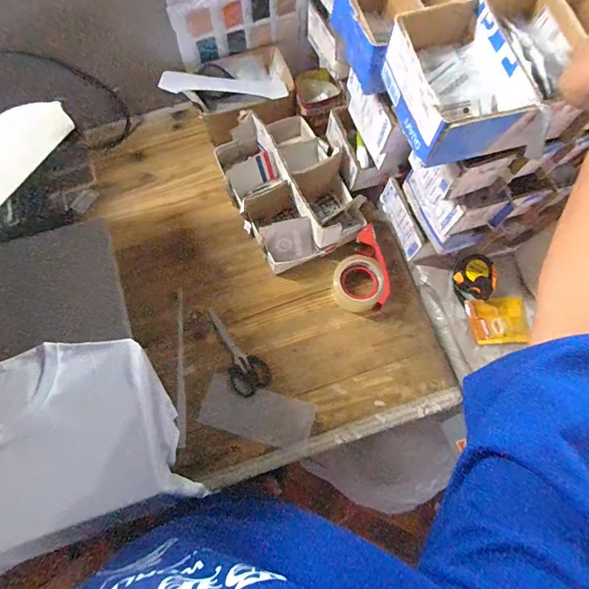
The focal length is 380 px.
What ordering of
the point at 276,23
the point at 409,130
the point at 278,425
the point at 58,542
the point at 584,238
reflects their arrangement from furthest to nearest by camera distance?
the point at 276,23 → the point at 278,425 → the point at 58,542 → the point at 409,130 → the point at 584,238

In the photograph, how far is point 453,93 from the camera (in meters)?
0.43

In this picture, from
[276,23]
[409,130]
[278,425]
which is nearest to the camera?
[409,130]

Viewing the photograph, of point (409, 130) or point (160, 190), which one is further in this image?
point (160, 190)

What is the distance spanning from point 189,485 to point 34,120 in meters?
0.56

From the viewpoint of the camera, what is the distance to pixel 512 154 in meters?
0.46

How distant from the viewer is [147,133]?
0.90 metres

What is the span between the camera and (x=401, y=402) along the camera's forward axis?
696 mm

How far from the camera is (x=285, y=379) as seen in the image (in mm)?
707

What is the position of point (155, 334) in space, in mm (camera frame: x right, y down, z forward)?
(-270, 77, 732)

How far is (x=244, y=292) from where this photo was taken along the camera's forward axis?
2.483 ft

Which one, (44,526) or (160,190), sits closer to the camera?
(44,526)

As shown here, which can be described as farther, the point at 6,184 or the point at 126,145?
the point at 126,145

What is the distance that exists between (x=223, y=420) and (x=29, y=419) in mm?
296

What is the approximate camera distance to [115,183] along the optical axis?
85.7 centimetres

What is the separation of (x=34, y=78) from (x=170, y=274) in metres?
0.46

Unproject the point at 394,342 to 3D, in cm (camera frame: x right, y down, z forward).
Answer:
(19.2, 9.2, 72.8)

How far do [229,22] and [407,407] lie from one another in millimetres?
842

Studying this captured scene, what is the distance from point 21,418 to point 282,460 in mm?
415

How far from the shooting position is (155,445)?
578 mm

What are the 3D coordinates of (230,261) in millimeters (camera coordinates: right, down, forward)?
(-133, -68, 787)

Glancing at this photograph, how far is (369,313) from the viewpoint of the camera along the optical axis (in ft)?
2.43

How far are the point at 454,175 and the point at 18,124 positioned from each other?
0.56m
